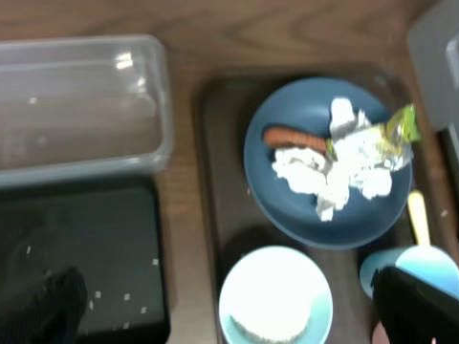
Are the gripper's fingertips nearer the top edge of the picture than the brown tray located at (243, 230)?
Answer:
no
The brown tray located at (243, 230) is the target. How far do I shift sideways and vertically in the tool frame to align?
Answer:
right by 1.8 cm, then down by 15.7 cm
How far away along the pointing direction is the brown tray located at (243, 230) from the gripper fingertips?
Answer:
23.7 cm
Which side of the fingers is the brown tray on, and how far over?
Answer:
right by 1.8 cm
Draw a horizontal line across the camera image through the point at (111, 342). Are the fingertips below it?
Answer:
no
